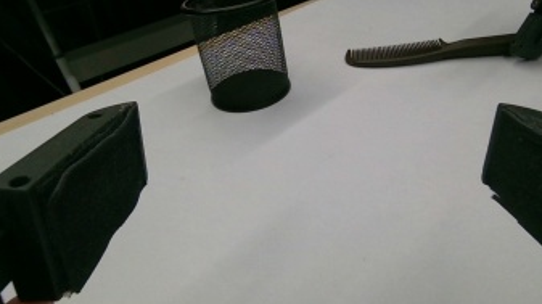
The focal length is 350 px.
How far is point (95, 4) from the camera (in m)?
1.51
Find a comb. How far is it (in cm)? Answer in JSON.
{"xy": [425, 52], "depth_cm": 36.8}
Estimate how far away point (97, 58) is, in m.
1.56
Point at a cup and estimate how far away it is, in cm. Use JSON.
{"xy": [230, 13], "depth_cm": 28.6}
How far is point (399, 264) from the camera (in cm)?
17.5
